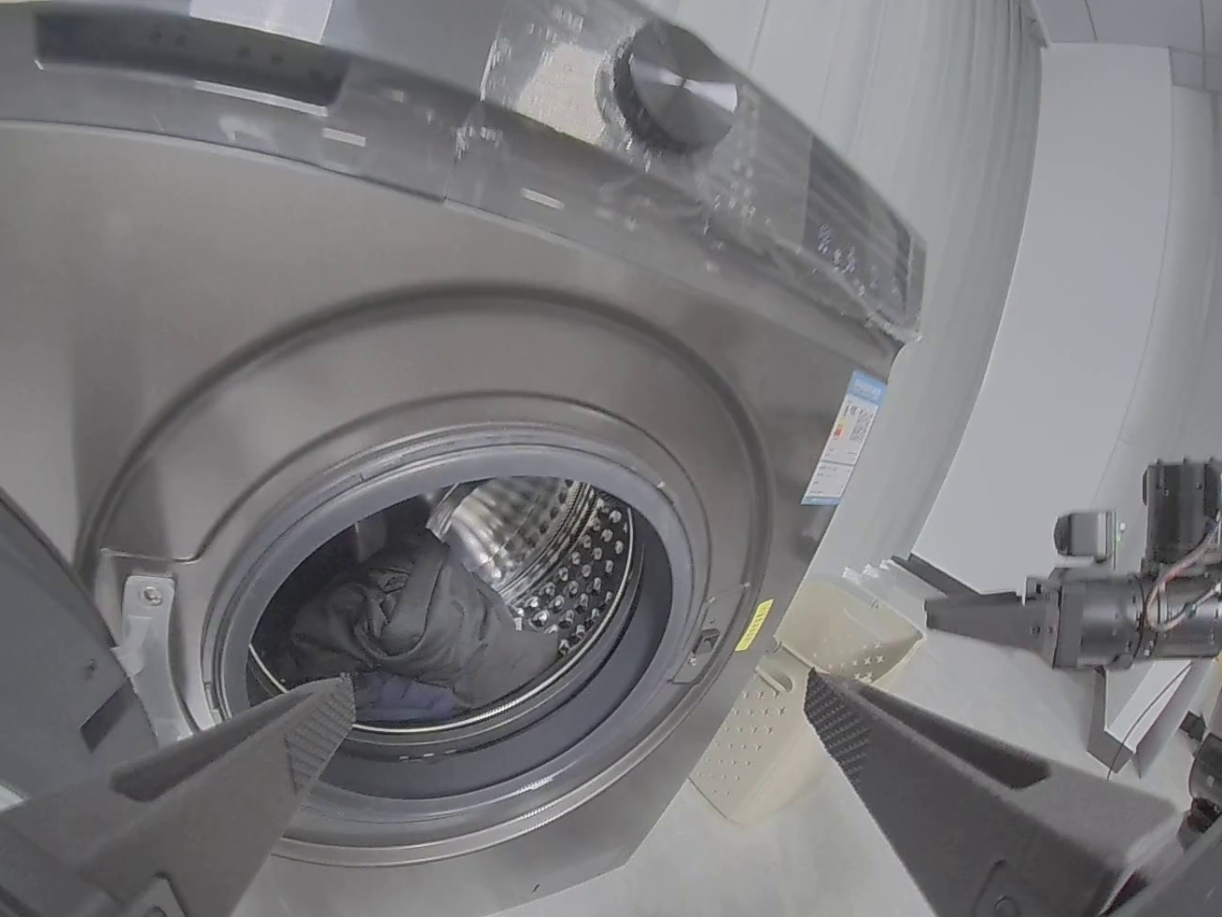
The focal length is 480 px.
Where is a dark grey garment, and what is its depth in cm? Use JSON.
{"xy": [411, 615], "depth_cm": 40.9}
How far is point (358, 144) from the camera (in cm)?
14.3
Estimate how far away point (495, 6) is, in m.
0.139
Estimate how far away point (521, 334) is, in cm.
20.8
